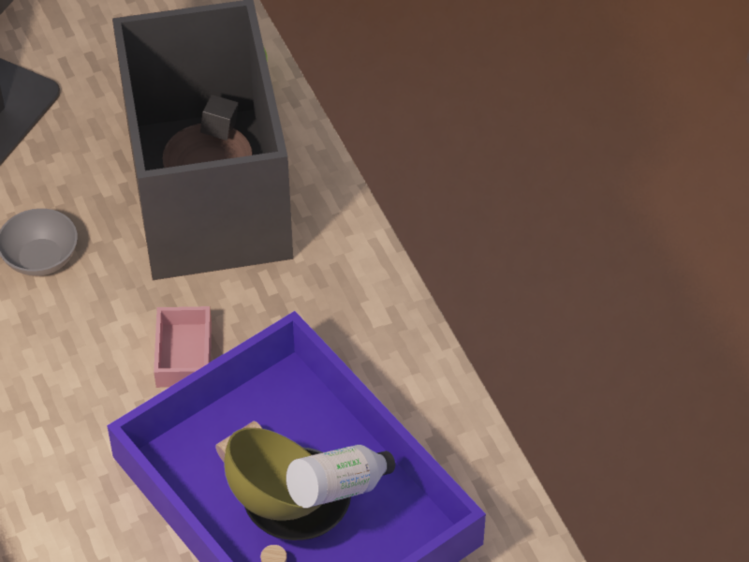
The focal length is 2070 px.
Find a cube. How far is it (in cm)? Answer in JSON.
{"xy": [219, 117], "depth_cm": 297.8}
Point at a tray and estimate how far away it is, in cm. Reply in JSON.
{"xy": [181, 343], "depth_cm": 282.1}
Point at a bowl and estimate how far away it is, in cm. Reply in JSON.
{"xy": [263, 472], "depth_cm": 265.6}
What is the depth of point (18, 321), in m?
2.848
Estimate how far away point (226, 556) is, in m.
2.536
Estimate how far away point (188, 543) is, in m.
2.615
